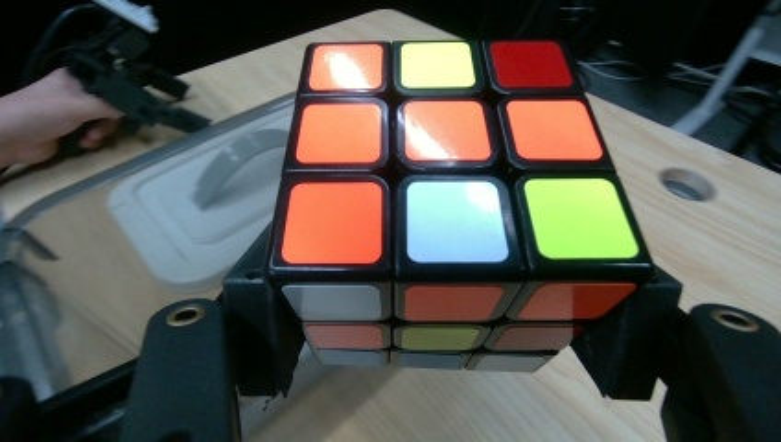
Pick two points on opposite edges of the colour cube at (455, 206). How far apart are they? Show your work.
Real size ≈ 6.2 cm
Edge pixels: (277, 206), (629, 206)
Apparent size = 629 − 277 = 352 px
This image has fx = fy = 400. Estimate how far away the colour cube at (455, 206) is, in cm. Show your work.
Distance = focal length × real size / apparent size = 400 × 6.2 / 352 = 7.0 cm
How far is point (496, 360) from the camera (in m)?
0.098
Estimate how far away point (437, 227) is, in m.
0.068
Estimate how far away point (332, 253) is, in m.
0.066
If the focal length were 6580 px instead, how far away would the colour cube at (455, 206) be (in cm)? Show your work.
Distance = focal length × real size / apparent size = 6580 × 6.2 / 352 = 115.9 cm
